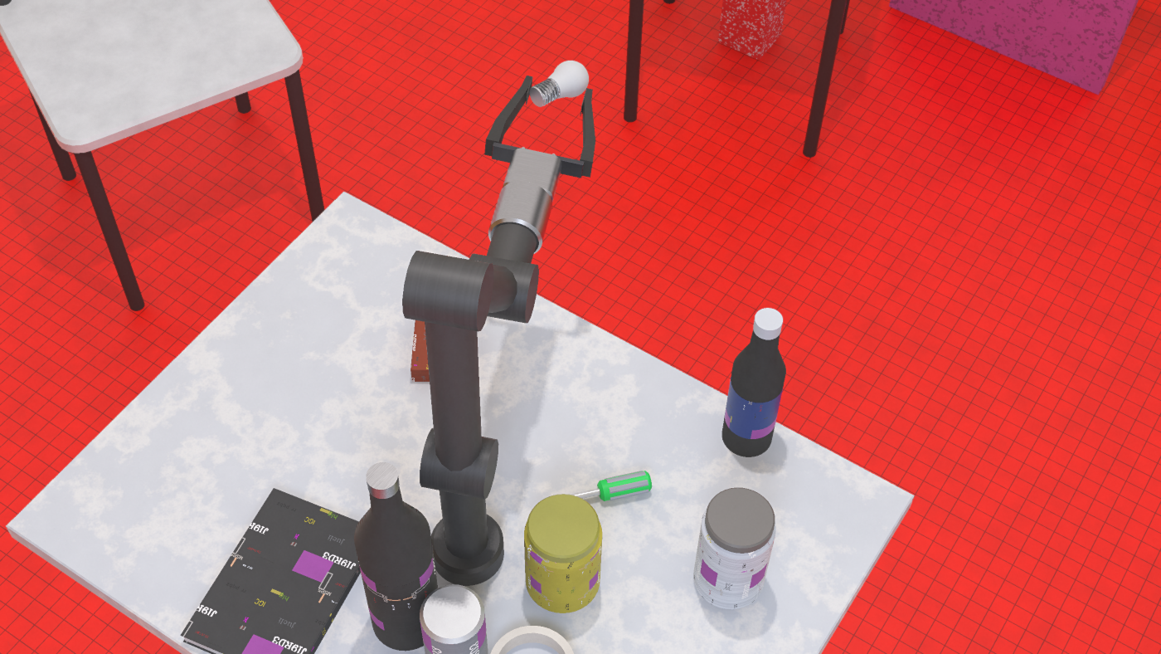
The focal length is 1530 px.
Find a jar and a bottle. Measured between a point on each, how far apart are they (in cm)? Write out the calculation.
Jar: pixel (734, 548), depth ≈ 157.4 cm
Bottle: pixel (755, 388), depth ≈ 169.0 cm
Gap in the image plane ≈ 16.3 cm
Depth gap = 169.0 − 157.4 = 11.6 cm
Distance = √(gap in the image plane² + depth gap²) = √(16.3² + 11.6²) = 20.0 cm
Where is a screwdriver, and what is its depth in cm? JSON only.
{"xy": [620, 486], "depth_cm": 174.7}
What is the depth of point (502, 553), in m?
1.696
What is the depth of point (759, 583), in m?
1.654
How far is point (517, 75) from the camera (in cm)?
327.2
